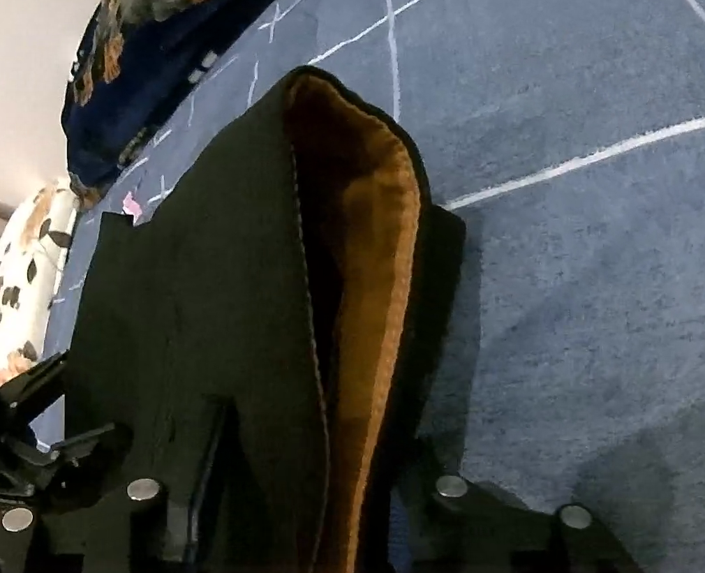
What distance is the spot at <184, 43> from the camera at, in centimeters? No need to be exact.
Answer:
Around 36 centimeters
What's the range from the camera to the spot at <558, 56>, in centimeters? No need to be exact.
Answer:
Around 11 centimeters
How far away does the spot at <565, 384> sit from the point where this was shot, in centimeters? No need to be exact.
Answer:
Around 9 centimeters
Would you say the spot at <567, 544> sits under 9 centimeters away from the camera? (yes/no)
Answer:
Yes
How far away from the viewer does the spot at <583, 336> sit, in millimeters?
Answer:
Around 89 millimeters
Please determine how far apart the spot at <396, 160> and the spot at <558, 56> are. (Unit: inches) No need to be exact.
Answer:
Around 3 inches
